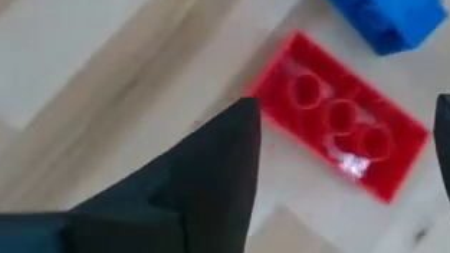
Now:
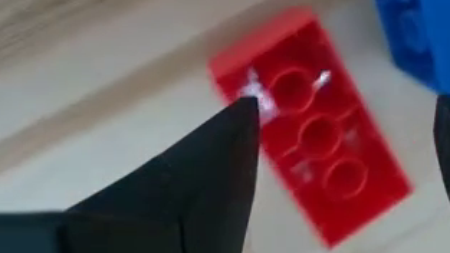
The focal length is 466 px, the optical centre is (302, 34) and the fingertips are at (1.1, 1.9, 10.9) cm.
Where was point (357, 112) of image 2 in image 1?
[362, 90]
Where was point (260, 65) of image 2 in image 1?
[276, 77]
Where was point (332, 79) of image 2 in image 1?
[333, 72]
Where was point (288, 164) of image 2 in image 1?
[324, 144]
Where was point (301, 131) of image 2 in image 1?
[326, 116]
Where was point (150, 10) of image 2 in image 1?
[185, 80]
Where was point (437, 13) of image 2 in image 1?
out of view
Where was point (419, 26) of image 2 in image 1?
[377, 13]
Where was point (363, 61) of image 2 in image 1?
[352, 59]
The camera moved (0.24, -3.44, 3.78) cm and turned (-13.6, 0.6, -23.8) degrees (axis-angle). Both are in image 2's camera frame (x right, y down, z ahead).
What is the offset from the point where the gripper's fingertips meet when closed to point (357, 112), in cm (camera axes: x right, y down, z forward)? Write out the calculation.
In image 1: (362, 90)
Lens distortion: small
Corrected for the turn = (362, 90) rotated by (13.6, -0.6, 23.8) degrees = (352, 0)
Parallax in y = 0 - 112 = -112 px
Pixels from centre = 0 - 34 = -34 px
Depth = (focal length × move down - pixels from centre × move ahead) / parallax = (466 × (-3.44) - (-34) × 3.78) / (-112) = (-1603.04 - (-128.52)) / (-112) = -1474.52 / (-112) = 13.2 cm
Right of the camera = (x - centre x) × depth / focal length = (357 - 302) × 13.2 / 466 = 1.6 cm
Down from the camera = (y - centre y) × depth / focal length = (112 - 34) × 13.2 / 466 = 2.2 cm
From the fingertips = (right, down, depth) - fingertips = (1.6, 2.2, 13.2) - (1.1, 1.9, 10.9) = (0.5, 0.3, 2.3) cm
Between the fingers? no
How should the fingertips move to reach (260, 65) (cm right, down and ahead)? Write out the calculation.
In image 1: (276, 77)
Lens distortion: small
Corrected for the turn = (276, 77) rotated by (13.6, -0.6, 23.8) degrees = (279, -46)
Parallax in y = -46 - 65 = -111 px
Pixels from centre = -46 - 34 = -80 px
Depth = (focal length × move down - pixels from centre × move ahead) / parallax = (466 × (-3.44) - (-80) × 3.78) / (-111) = (-1603.04 - (-302.4)) / (-111) = -1300.64 / (-111) = 11.7 cm
Right of the camera = (x - centre x) × depth / focal length = (260 - 302) × 11.7 / 466 = -1.1 cm
Down from the camera = (y - centre y) × depth / focal length = (65 - 34) × 11.7 / 466 = 0.8 cm
From the fingertips = (right, down, depth) - fingertips = (-1.1, 0.8, 11.7) - (1.1, 1.9, 10.9) = (-2.2, -1.1, 0.8) cm
Between the fingers? maybe
